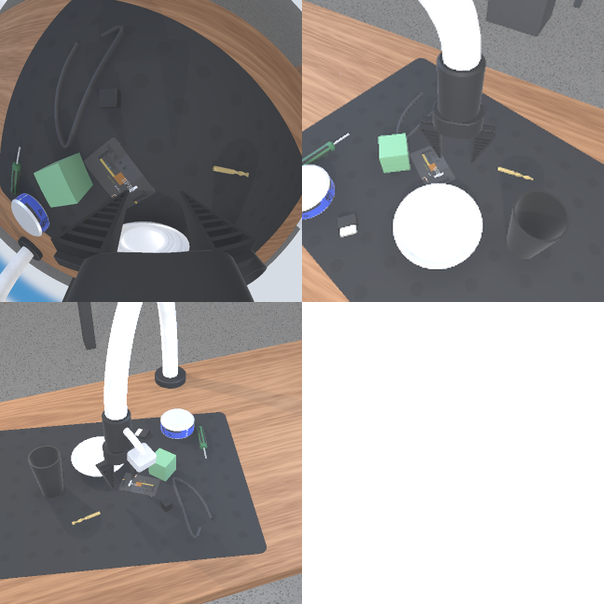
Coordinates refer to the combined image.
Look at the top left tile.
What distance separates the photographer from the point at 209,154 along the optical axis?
15.7 cm

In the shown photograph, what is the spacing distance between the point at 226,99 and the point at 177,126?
74 millimetres

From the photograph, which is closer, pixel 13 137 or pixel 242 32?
pixel 242 32

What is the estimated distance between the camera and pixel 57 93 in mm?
132

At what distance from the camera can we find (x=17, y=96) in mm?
134

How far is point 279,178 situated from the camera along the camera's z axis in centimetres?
16.8

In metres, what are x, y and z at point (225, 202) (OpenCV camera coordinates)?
(0.112, 0.076, 0.173)

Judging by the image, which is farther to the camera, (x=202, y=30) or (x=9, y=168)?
(x=9, y=168)

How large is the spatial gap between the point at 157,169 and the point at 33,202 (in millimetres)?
221

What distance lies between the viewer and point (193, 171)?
0.16m

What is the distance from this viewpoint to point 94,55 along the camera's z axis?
129 millimetres

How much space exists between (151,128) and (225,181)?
12.4 centimetres

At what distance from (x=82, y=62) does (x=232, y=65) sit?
193 mm

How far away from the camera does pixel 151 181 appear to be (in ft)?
0.54

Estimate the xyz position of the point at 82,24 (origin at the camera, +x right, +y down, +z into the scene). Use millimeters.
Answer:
(-95, -180, 115)

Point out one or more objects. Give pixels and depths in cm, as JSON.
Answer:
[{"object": "bowl", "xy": [151, 238], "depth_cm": 18.2}, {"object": "screwdriver", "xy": [16, 175], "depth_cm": 14.9}, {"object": "cube", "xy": [64, 181], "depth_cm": 11.5}, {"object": "card", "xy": [118, 172], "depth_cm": 16.0}, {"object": "can", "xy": [30, 215], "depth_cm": 14.3}]

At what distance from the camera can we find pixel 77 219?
180 mm
